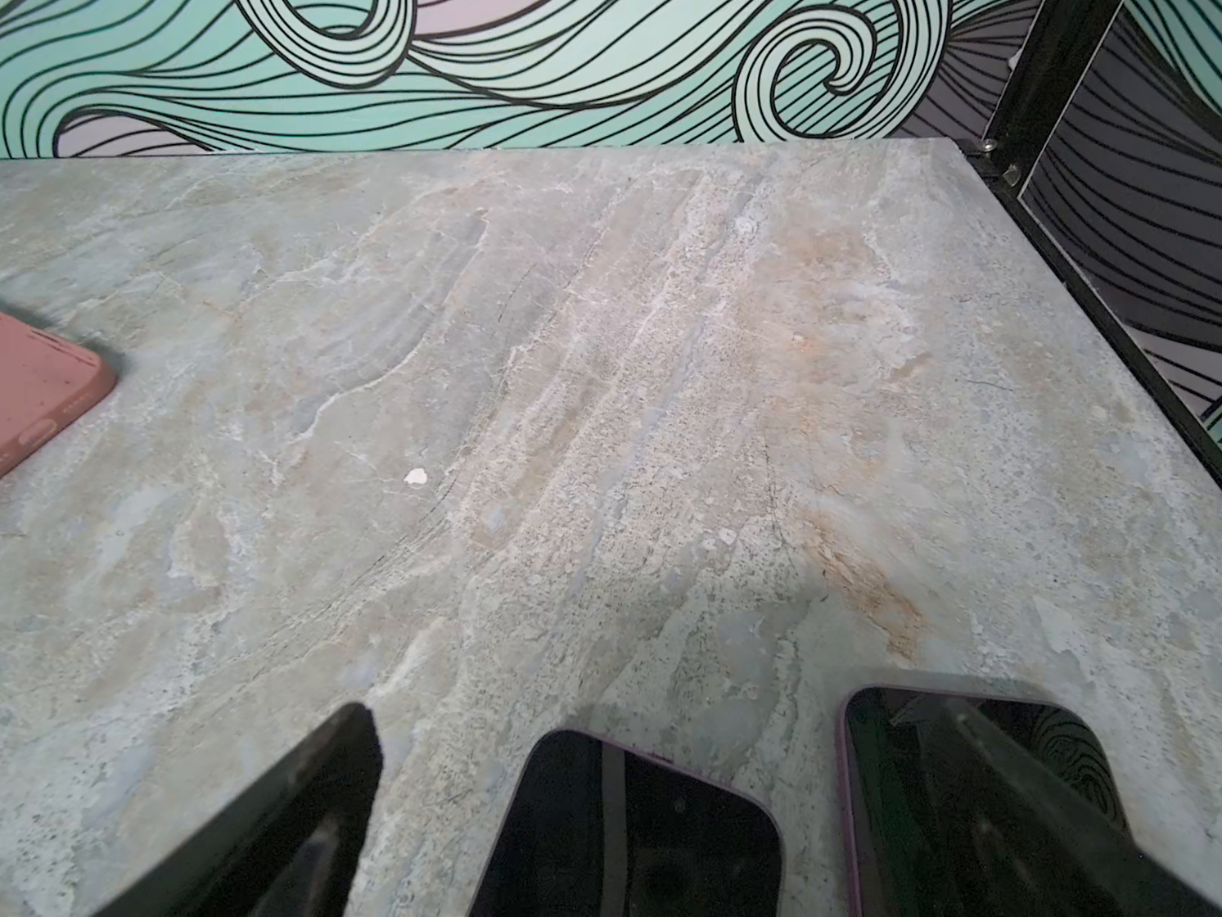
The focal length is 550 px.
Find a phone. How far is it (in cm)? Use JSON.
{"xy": [622, 837], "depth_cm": 14.2}
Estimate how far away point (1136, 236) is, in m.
0.335
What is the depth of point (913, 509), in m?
0.209
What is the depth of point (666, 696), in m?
0.170
